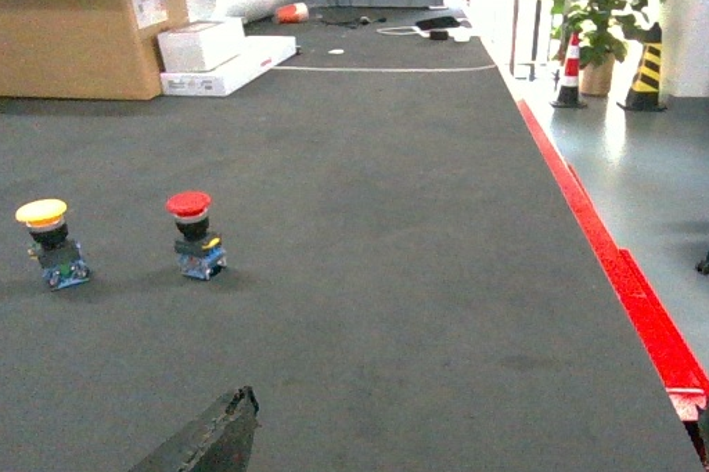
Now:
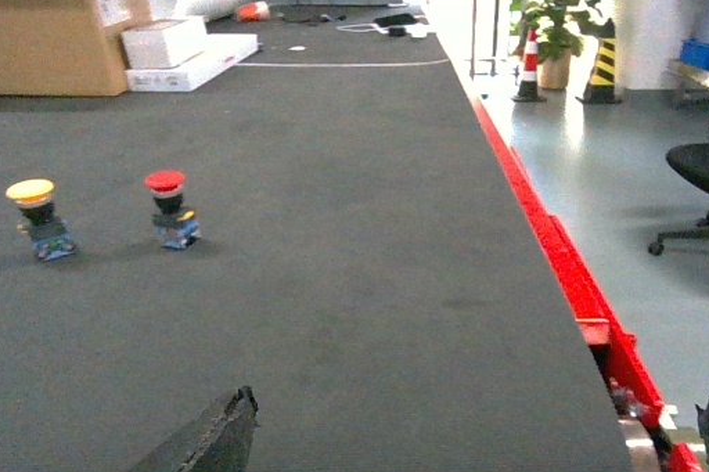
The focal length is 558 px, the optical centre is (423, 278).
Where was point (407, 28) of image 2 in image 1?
[450, 31]
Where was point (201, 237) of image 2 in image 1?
[227, 265]
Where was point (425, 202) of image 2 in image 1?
[477, 229]
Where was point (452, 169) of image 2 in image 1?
[504, 190]
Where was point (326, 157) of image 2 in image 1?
[366, 172]
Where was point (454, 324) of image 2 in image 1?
[519, 389]
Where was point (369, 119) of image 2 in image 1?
[411, 130]
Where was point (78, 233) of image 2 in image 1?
[94, 257]
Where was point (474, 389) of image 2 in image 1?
out of view
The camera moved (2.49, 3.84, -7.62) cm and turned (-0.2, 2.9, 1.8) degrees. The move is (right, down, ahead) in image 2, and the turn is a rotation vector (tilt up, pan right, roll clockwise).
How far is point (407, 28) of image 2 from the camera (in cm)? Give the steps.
Match in image 1: (450, 31)
Lens distortion: small
With the camera's turn undone = (450, 31) rotated by (0.2, -2.9, -1.8) degrees = (414, 29)
Shift in x = 414 - 407 = 7 px, too small to triangulate
Depth ~ 202.7 cm
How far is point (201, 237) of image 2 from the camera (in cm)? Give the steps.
Match in image 1: (227, 265)
Lens distortion: small
With the camera's turn undone = (227, 265) rotated by (0.2, -2.9, -1.8) degrees = (194, 270)
Shift in y = 270 - 237 = 33 px
Pixels from centre = 270 - 278 = -8 px
Depth = (focal length * move down - pixels from centre * move ahead) / shift = (558 * 3.84 - (-8) * (-7.62)) / 33 = (2142.72 - 60.96) / 33 = 2081.76 / 33 = 63.1 cm
